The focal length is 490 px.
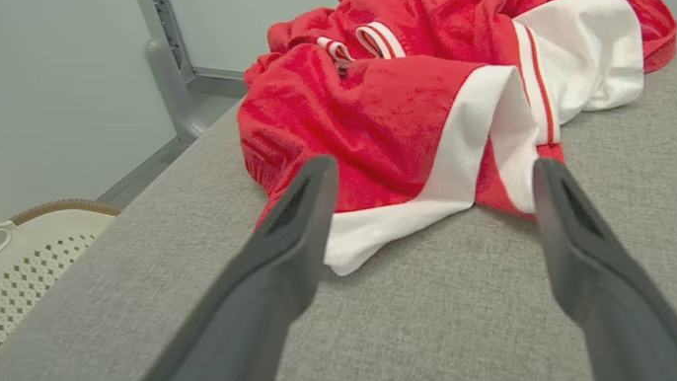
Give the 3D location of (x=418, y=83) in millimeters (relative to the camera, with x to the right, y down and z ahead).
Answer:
(38, -51, 223)

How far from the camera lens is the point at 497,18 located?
0.878 ft

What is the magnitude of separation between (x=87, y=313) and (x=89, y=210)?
0.48 meters

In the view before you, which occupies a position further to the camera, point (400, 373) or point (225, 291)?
point (400, 373)

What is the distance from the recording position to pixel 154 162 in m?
0.85

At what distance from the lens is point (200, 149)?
0.34m

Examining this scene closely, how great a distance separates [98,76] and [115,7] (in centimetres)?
10.2

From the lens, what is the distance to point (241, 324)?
2.85 inches

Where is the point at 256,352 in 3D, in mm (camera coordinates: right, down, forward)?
(-11, 23, 72)

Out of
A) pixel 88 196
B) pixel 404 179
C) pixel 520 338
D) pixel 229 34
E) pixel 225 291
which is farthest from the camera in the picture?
pixel 229 34

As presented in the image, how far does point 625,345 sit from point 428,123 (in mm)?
165

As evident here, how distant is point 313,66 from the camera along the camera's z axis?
297 millimetres

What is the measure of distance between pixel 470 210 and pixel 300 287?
17.1cm

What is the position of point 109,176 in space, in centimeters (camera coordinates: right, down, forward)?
(-33.9, -2.4, 78.3)

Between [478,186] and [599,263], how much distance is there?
16.9cm

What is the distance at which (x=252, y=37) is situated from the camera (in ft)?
3.31

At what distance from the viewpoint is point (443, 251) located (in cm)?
22.6

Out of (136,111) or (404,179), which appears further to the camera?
(136,111)

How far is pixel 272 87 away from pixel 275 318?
203 millimetres

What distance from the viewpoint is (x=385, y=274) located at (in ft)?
0.73

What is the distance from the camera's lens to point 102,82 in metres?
0.73

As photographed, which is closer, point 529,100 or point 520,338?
point 520,338

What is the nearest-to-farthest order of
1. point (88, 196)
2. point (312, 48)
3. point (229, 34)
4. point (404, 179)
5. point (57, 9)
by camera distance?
point (404, 179) < point (312, 48) < point (57, 9) < point (88, 196) < point (229, 34)
